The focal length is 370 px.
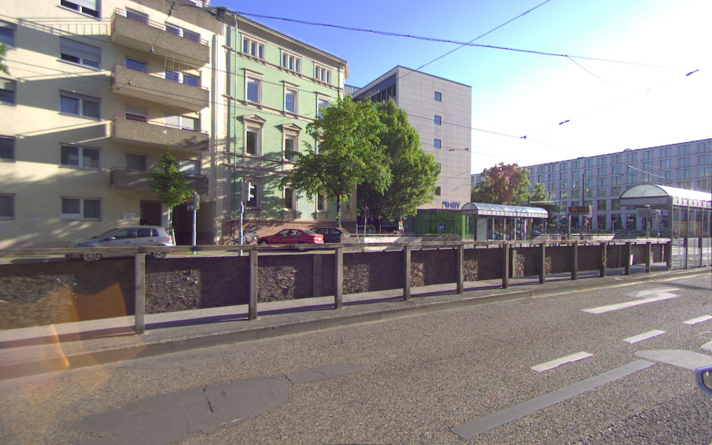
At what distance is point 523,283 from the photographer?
8.51 metres

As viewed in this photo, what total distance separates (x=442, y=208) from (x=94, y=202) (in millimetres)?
37406

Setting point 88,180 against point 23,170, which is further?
point 88,180

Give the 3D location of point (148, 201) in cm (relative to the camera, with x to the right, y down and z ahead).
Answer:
(-1597, -174, 2770)

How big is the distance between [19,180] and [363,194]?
1063 inches

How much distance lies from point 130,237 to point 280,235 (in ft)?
28.7

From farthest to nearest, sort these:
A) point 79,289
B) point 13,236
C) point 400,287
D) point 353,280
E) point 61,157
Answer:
point 61,157 > point 13,236 > point 400,287 > point 353,280 > point 79,289

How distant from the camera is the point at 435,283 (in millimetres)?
8417

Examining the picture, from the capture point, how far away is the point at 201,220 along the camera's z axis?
88.7 ft

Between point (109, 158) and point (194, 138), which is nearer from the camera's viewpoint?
point (109, 158)

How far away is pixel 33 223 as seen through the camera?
62.4 feet

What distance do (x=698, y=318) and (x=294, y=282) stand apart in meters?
6.67

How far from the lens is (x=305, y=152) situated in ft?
91.8

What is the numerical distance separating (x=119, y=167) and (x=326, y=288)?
2116 cm

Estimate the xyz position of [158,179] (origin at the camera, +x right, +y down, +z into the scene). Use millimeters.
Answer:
(-10955, -2405, 19959)

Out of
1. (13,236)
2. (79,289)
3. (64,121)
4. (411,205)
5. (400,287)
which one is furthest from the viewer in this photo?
(411,205)

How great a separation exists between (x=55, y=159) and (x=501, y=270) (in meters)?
22.9

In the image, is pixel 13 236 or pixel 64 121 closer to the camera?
pixel 13 236

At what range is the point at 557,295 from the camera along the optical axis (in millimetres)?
7744

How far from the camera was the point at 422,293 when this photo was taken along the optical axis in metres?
7.25

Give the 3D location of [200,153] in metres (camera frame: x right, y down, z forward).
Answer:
(-10.80, -4.68, 24.85)

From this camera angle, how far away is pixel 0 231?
1812cm

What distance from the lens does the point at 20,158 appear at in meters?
18.6
